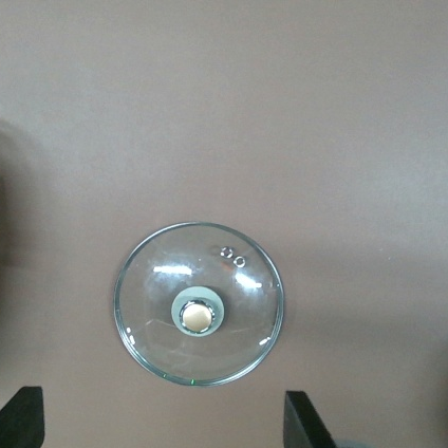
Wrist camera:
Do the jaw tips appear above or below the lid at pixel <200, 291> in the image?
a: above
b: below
b
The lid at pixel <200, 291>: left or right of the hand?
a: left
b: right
b
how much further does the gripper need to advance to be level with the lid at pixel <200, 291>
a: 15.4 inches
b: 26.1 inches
a
